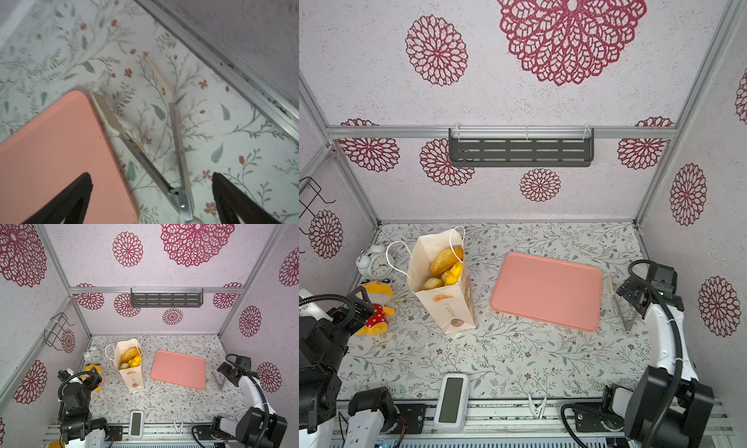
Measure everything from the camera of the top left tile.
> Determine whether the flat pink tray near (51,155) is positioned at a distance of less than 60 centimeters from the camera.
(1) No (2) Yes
2
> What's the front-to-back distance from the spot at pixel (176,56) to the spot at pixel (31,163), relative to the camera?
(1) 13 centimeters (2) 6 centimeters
2
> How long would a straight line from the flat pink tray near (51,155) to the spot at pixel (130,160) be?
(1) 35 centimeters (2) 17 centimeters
2
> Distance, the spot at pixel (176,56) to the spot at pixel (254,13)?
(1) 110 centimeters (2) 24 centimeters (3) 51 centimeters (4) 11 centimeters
4
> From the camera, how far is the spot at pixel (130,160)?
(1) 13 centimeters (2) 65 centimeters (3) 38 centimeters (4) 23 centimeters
4
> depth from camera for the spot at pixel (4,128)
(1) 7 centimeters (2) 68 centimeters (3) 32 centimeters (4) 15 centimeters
3
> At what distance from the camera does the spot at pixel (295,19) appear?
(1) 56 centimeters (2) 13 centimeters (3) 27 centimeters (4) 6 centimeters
2
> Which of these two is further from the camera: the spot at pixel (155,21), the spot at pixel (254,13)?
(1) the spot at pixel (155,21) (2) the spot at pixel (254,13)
1
